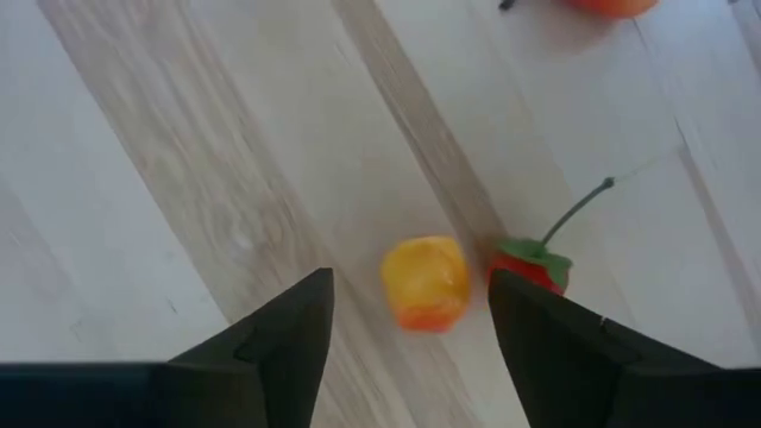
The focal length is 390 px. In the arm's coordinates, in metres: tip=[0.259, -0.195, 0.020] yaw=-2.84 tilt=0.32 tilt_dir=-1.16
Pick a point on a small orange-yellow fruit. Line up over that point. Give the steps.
Small orange-yellow fruit: pixel (425, 282)
Where the gripper would land: (417, 282)
Gap right in the image ≈ 0.002 m
Gap up in the image ≈ 0.000 m
Image right, in the arm's axes = (cos(yaw), sin(yaw)) = (cos(-2.84), sin(-2.84)) = (-0.955, -0.297)
Image up, in the arm's axes = (-sin(yaw), cos(yaw)) = (0.297, -0.955)
Move = gap right × image right + gap up × image up = 0.002 × (-0.955, -0.297) + 0.000 × (0.297, -0.955) = (-0.002, -0.001) m
Target = tip + move = (0.259, -0.195) + (-0.002, -0.001) = (0.257, -0.196) m
Distance to move = √((-0.002)² + (-0.001)²) = 0.002 m
Lined up before moving (within 0.02 m)? 0.002 < 0.02, so yes
